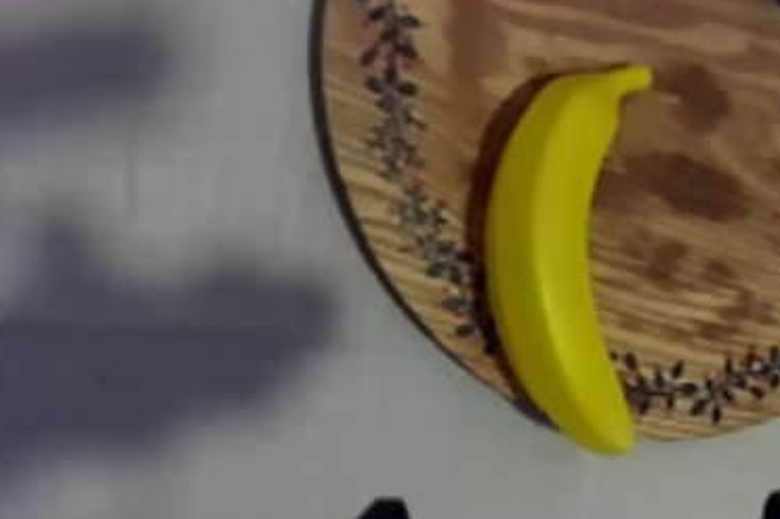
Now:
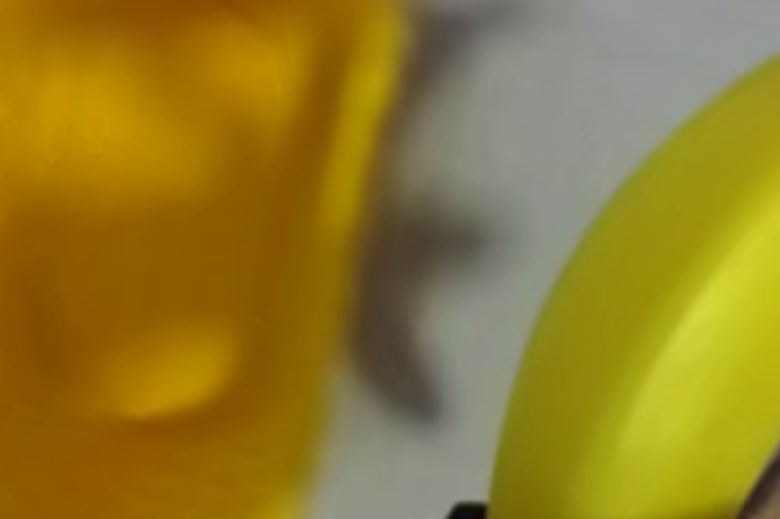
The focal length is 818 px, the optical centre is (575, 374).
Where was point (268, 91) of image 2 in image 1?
out of view
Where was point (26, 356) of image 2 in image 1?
out of view
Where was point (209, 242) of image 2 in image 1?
out of view
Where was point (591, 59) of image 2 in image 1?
out of view
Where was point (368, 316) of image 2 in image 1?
out of view
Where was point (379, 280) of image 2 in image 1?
out of view
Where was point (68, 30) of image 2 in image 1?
out of view
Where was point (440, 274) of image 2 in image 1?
out of view
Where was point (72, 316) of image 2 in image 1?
out of view
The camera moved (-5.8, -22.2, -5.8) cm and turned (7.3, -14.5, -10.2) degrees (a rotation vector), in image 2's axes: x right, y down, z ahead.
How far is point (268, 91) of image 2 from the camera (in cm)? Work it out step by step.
In image 1: out of view, so can't triangulate
Depth ≈ 28.9 cm
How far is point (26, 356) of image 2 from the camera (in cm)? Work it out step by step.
In image 1: out of view, so can't triangulate
Depth ≈ 27.5 cm
